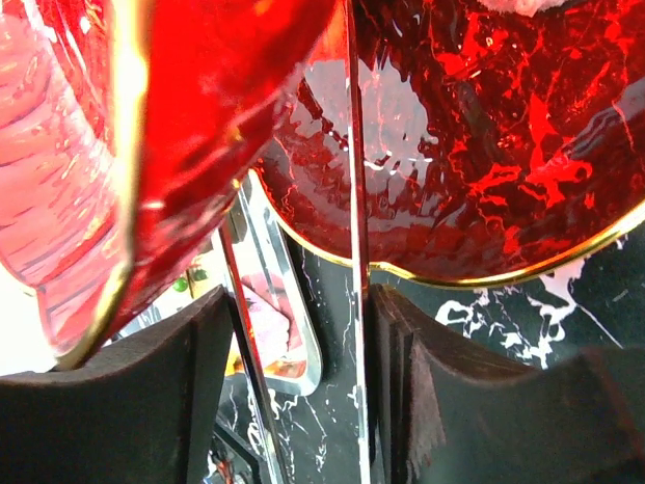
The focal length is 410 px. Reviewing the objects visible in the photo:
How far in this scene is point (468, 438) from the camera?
59mm

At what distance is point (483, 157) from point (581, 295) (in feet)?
0.199

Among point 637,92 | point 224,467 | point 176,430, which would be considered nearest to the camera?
point 176,430

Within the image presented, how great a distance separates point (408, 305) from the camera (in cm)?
11.9

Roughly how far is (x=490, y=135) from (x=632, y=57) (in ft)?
0.150

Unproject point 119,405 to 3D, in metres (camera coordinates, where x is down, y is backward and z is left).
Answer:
(0.025, -0.062, 0.031)

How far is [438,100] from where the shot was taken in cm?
16.2

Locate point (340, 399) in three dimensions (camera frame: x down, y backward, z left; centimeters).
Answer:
(10.2, -26.4, -1.1)

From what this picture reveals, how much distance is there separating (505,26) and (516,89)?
0.021 m

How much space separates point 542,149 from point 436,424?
10.9 centimetres

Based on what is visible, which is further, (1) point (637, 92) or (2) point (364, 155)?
(2) point (364, 155)

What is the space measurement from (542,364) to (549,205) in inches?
2.53

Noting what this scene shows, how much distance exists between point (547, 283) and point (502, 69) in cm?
7.9

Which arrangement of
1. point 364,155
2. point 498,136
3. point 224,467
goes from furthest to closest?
1. point 224,467
2. point 364,155
3. point 498,136

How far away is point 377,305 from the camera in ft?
0.411

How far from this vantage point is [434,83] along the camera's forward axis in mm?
162

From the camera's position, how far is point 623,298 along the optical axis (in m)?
0.134

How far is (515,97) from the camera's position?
0.465 ft

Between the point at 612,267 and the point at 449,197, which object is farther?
the point at 449,197

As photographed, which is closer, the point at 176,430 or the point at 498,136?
the point at 176,430

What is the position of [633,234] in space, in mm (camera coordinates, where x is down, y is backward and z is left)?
(-2, -128, -98)

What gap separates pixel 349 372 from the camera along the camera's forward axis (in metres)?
0.250

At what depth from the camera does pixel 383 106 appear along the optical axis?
181mm
